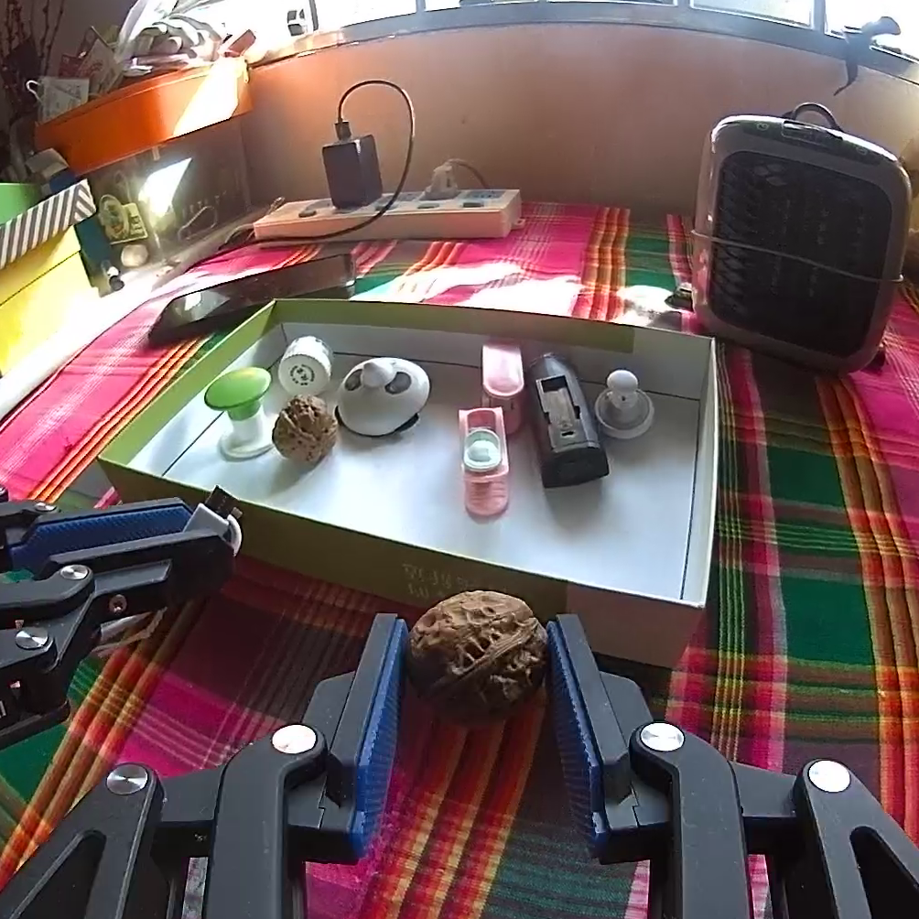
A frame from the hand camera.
1. From the camera's viewpoint, does the power strip sit closer or farther than the walnut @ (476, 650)?
farther
2. With the walnut as the goal, is the required motion of the box @ (619, 551) to the left or to the right in the image?
left
3. To get to the power strip in this view, which way must the box @ (619, 551) slide, left or right?
left
